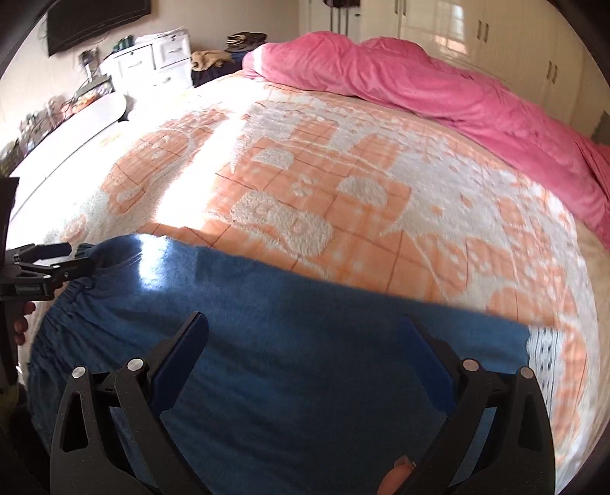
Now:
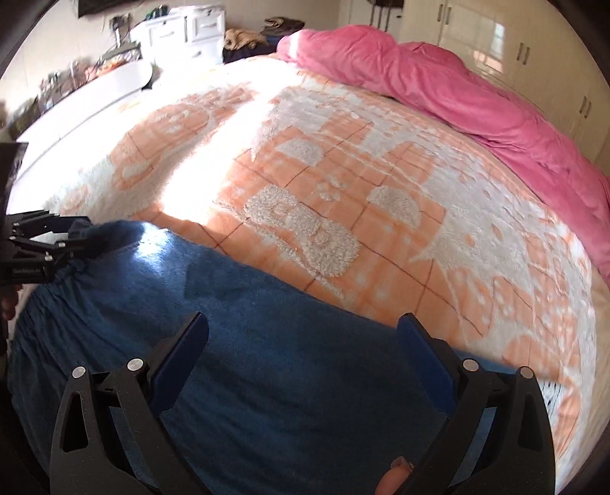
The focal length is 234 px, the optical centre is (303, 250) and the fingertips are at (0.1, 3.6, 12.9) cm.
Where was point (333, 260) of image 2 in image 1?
[311, 243]
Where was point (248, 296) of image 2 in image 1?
[242, 280]
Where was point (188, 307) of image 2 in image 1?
[193, 299]
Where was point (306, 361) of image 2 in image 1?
[299, 328]
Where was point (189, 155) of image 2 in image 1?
[176, 176]
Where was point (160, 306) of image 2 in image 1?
[168, 301]
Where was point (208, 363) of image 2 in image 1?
[215, 342]
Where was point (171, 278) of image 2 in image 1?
[175, 276]
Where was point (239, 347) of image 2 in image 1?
[240, 324]
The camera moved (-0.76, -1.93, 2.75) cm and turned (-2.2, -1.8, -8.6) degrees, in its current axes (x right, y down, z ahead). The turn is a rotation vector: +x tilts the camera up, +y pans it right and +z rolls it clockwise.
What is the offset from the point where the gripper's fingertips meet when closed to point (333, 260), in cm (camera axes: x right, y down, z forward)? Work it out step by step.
Match in image 1: (311, 243)
Lens distortion: small
Corrected for the turn = (311, 243) rotated by (2.2, 1.8, 8.6) degrees = (320, 236)
Disparity in y = 236 − 260 = -24 px
Pixels from centre = 236 − 250 = -14 px
Depth = (focal length × move down − pixels from centre × move ahead) / disparity = (234 × (-1.93) − (-14) × 2.75) / (-24) = (-451.62 − (-38.5)) / (-24) = -413.12 / (-24) = 17.2 cm
Right of the camera = (x − centre x) × depth / focal length = (333 − 303) × 17.2 / 234 = 2.2 cm
Down from the camera = (y − centre y) × depth / focal length = (260 − 250) × 17.2 / 234 = 0.7 cm
From the fingertips = (right, down, depth) − fingertips = (2.2, 0.7, 17.2) − (0.1, 3.6, 12.9) = (2.1, -2.9, 4.3) cm
If I closed now, would that point be between the fingertips? no
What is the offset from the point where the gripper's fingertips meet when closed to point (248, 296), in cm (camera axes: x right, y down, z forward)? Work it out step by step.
Match in image 1: (242, 280)
Lens distortion: small
Corrected for the turn = (242, 280) rotated by (2.2, 1.8, 8.6) degrees = (247, 262)
Disparity in y = 262 − 296 = -34 px
Pixels from centre = 262 − 250 = 12 px
Depth = (focal length × move down − pixels from centre × move ahead) / disparity = (234 × (-1.93) − 12 × 2.75) / (-34) = (-451.62 − 33) / (-34) = -484.62 / (-34) = 14.3 cm
Right of the camera ≈ -3.5 cm
Down from the camera ≈ 2.9 cm
From the fingertips = (right, down, depth) − fingertips = (-3.5, 2.9, 14.3) − (0.1, 3.6, 12.9) = (-3.6, -0.7, 1.4) cm
If I closed now, would that point be between the fingertips? no
